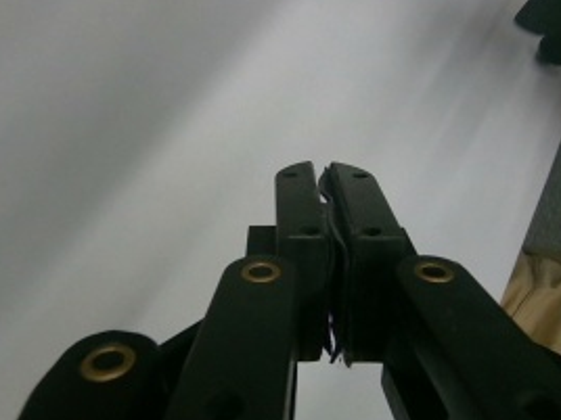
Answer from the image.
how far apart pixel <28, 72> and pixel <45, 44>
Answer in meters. 0.016 metres.
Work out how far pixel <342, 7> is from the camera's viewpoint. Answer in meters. 0.272 metres.
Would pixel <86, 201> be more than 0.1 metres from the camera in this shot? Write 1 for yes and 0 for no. 1
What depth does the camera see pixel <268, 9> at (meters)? 0.257 metres.
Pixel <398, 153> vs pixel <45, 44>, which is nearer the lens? Pixel <45, 44>.
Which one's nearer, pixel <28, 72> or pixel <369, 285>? Pixel <369, 285>.
